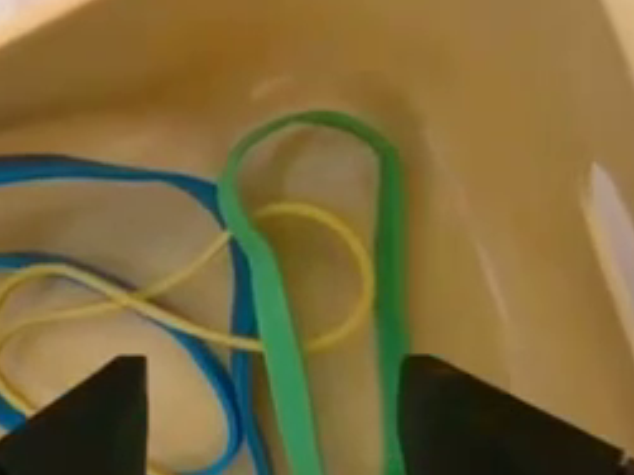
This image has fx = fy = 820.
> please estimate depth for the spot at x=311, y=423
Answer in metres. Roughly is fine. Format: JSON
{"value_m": 0.15}
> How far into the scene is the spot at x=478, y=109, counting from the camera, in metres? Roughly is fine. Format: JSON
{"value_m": 0.14}
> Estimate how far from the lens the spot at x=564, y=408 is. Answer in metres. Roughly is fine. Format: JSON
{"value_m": 0.15}
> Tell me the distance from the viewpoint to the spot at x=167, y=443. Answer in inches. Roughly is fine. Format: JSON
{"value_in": 6}
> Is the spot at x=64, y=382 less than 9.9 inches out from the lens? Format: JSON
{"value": true}
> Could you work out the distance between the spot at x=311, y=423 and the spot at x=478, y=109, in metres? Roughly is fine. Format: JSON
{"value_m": 0.06}
